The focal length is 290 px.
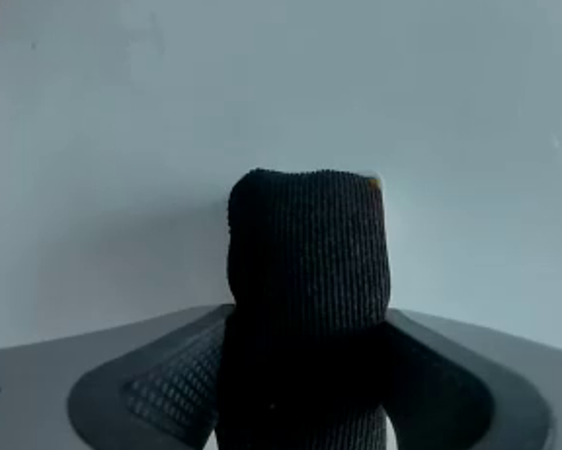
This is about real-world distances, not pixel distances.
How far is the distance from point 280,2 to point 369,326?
0.602ft

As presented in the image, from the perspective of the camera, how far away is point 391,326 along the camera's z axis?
8.6 centimetres

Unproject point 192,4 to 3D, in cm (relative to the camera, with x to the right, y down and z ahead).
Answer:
(-6.5, -14.7, 16.4)

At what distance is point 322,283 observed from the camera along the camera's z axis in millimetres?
92

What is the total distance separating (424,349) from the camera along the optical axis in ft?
0.225

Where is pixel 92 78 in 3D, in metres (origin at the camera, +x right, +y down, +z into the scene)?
(-0.136, -0.097, 0.176)

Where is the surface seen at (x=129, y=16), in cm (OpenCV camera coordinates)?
(-11.8, -14.9, 17.5)

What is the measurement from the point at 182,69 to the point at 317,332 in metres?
0.163

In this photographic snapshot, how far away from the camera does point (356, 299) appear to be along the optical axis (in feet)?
0.296

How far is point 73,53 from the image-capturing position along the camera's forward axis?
0.184 metres

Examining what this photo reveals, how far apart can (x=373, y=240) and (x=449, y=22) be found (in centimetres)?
15.1

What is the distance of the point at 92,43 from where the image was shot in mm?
180

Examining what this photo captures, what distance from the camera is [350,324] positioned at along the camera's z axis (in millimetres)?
89

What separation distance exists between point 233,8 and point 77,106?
0.127m

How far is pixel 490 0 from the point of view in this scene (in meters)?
0.128

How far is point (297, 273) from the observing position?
0.305ft
